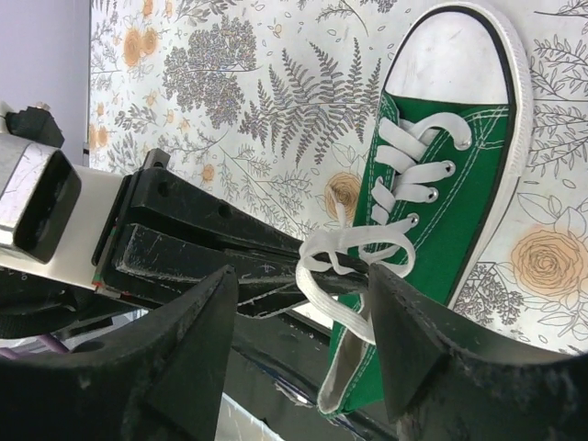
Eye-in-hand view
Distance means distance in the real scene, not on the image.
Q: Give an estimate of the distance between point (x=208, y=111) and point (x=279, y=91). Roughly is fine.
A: Approximately 4 in.
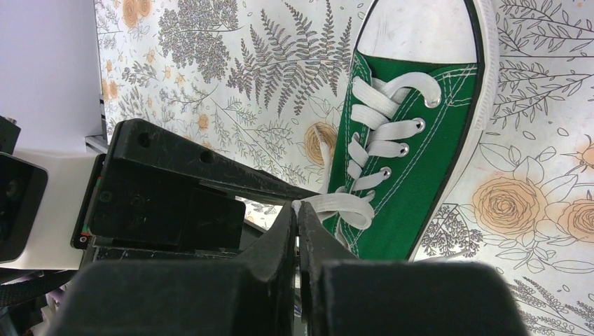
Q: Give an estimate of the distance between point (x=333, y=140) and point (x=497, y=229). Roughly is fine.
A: Approximately 5 in.
